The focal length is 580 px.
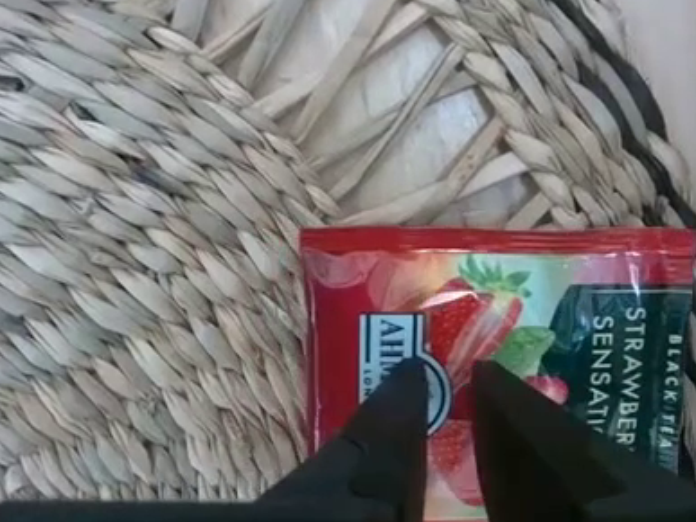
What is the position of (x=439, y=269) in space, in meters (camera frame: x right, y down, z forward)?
(0.016, 0.001, 0.103)

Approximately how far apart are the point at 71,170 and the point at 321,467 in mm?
76

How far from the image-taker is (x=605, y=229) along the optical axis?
106mm

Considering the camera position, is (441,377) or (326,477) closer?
(326,477)

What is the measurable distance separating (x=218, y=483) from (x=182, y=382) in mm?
21

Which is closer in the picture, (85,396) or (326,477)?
(326,477)

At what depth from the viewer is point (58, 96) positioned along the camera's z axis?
109 millimetres

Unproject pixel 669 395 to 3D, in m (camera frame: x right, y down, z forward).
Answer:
(0.061, 0.025, 0.105)

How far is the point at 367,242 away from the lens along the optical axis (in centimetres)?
10.5

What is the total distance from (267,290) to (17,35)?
0.062 metres

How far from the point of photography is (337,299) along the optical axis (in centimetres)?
10.6

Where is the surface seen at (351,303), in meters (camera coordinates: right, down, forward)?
(0.001, 0.008, 0.105)

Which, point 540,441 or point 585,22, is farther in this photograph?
point 585,22

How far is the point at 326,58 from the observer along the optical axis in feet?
0.348

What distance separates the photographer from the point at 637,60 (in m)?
0.107

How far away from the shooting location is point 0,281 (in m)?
0.112

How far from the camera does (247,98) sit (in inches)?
4.23

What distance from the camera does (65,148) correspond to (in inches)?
4.31

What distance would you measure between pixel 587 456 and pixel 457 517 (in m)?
0.045

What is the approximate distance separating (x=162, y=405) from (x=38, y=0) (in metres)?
0.076

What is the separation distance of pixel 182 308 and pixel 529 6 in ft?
0.277
